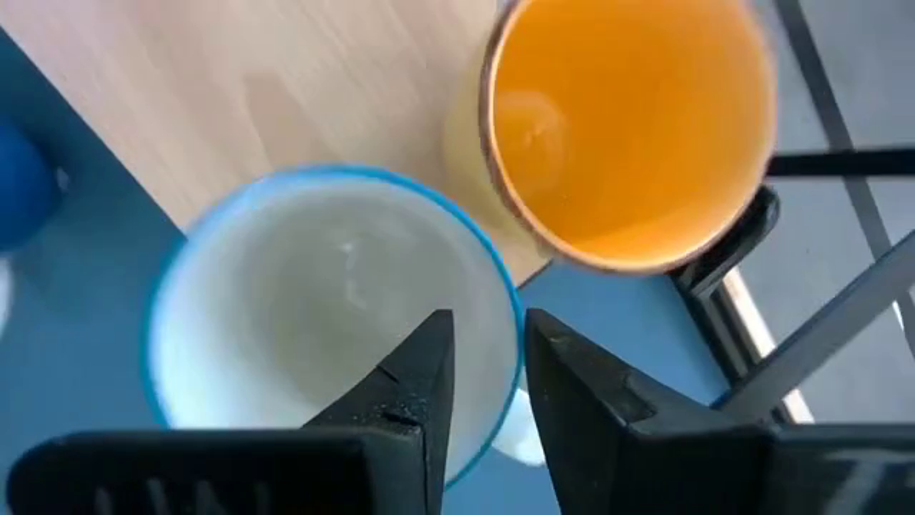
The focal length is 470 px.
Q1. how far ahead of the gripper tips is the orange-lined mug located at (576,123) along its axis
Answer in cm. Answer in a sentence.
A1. The approach-axis offset between the TCP and the orange-lined mug located at (576,123) is 12.8 centimeters.

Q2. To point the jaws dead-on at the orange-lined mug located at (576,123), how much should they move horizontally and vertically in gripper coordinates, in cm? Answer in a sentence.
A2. In the end effector's frame, pointing the fingers straight at the orange-lined mug located at (576,123) calls for a shift of 4.4 centimeters right and 3.9 centimeters up.

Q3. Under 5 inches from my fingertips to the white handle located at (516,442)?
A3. Nope.

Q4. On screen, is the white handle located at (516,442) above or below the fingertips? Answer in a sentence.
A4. In the photo, the white handle located at (516,442) is below the fingertips.

